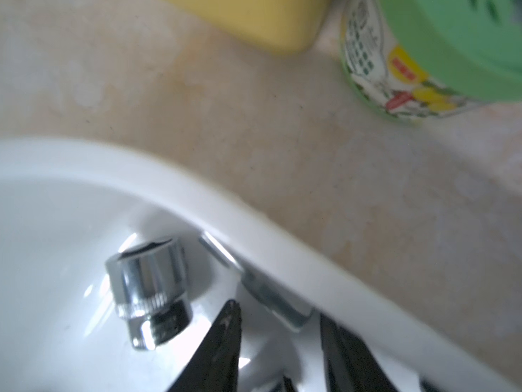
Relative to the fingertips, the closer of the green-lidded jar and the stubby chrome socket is the stubby chrome socket.
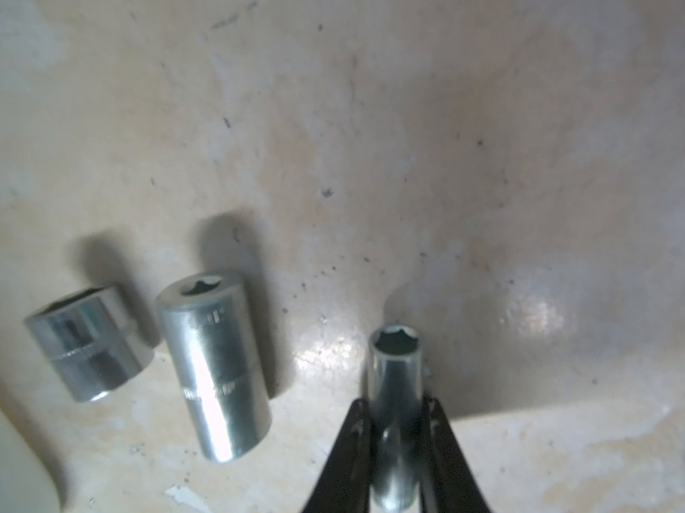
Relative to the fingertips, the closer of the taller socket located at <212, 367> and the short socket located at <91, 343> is the taller socket.
